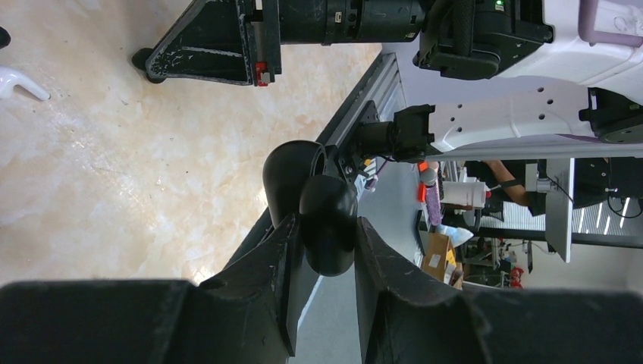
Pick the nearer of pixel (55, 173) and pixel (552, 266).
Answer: Pixel (55, 173)
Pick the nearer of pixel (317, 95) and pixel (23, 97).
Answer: Pixel (23, 97)
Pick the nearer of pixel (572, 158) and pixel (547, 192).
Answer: Pixel (572, 158)
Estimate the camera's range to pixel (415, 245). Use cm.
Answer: 95.8 cm
